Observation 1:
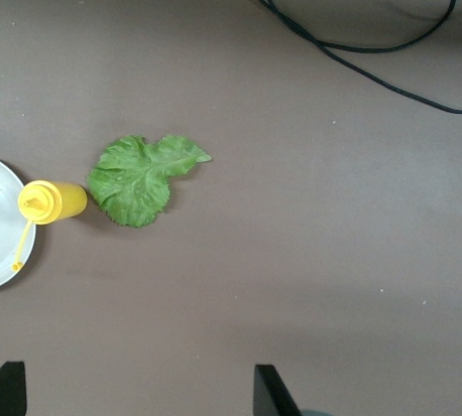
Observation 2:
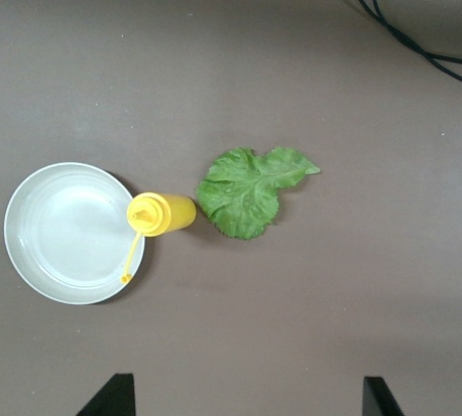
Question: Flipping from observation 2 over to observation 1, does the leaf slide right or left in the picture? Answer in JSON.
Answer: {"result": "left"}

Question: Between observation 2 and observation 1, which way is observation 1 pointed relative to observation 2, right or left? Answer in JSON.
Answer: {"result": "right"}

